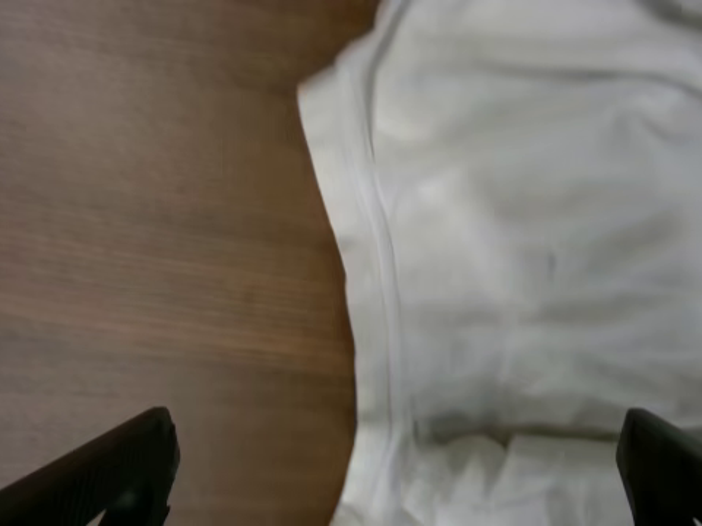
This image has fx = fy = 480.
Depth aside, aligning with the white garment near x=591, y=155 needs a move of 7.6 cm right and 2.9 cm up.
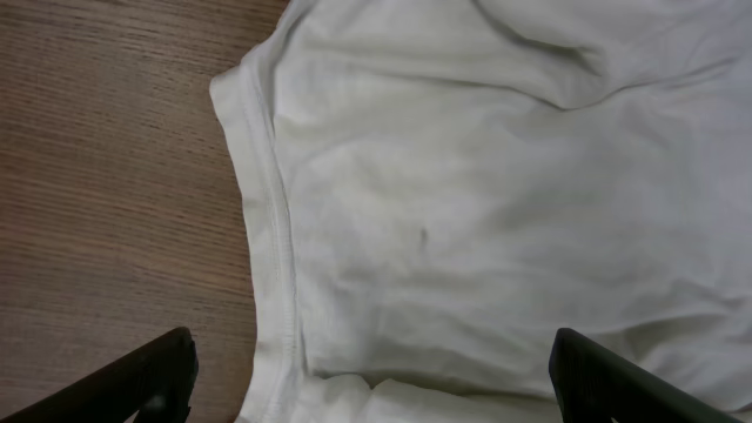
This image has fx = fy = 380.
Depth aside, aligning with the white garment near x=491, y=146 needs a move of 5.6 cm right and 2.0 cm up.
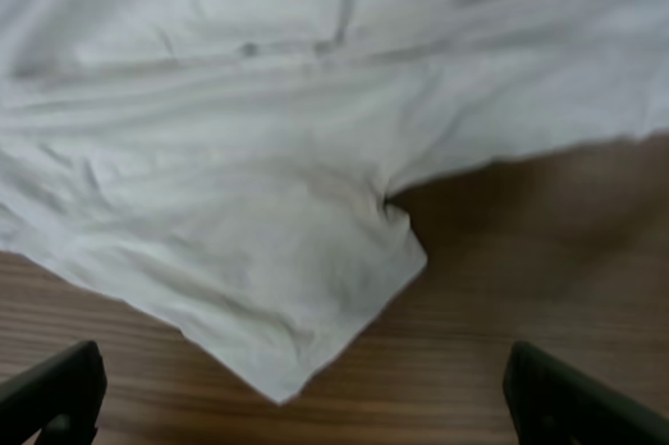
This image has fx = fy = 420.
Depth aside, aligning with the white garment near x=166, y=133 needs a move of 8.5 cm left and 0.6 cm up.
